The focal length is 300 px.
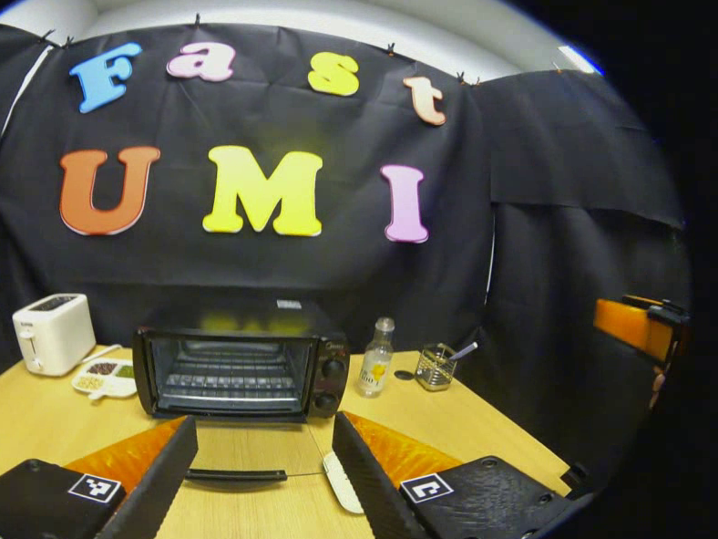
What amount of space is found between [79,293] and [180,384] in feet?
1.539

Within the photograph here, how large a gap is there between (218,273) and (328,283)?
310 mm

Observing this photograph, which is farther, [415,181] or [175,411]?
[415,181]

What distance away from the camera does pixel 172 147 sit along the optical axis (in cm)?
60.8

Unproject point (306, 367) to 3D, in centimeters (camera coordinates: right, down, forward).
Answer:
(-7.3, 16.8, 41.1)

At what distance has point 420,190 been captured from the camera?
2.996ft

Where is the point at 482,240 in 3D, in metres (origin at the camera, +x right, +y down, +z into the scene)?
(0.449, -0.123, 0.973)

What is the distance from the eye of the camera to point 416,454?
3.70 inches

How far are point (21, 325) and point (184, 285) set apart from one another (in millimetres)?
438

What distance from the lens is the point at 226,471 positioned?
0.835 ft

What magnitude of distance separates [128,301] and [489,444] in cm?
91.9

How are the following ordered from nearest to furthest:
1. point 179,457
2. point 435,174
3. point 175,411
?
point 179,457 < point 175,411 < point 435,174

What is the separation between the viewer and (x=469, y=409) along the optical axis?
1.778ft

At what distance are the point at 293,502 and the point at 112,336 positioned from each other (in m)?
0.688

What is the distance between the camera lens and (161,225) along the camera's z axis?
0.613 metres

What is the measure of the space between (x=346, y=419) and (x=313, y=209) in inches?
29.29

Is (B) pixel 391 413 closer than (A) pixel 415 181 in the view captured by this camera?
Yes

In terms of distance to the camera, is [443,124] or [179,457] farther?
[443,124]

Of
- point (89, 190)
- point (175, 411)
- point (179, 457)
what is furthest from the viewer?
point (89, 190)

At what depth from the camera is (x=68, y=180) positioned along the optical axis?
1.483 ft

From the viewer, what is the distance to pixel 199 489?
220 millimetres

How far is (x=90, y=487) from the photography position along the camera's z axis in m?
0.031

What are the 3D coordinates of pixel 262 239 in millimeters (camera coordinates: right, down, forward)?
(-253, -95, 745)
